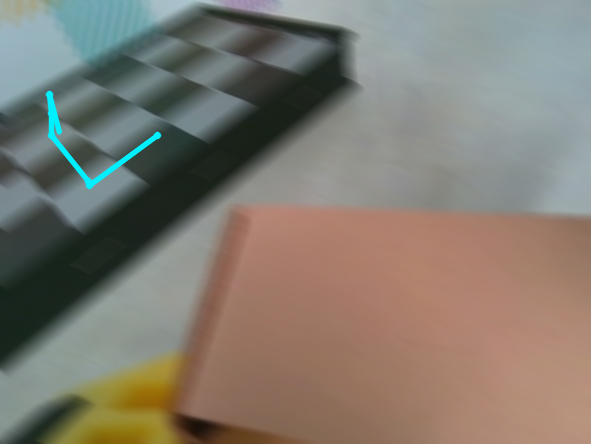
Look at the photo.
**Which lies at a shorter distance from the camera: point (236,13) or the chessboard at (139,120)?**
chessboard at (139,120)

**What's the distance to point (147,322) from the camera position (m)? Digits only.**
0.179

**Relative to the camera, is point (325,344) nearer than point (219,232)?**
Yes

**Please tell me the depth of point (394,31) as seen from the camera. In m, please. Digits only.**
0.333

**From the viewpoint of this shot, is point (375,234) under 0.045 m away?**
No

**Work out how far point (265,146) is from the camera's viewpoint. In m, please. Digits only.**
0.240

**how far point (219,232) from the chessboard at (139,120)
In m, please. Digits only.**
0.092

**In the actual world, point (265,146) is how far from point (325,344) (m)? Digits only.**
0.201

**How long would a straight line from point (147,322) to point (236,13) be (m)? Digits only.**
0.271

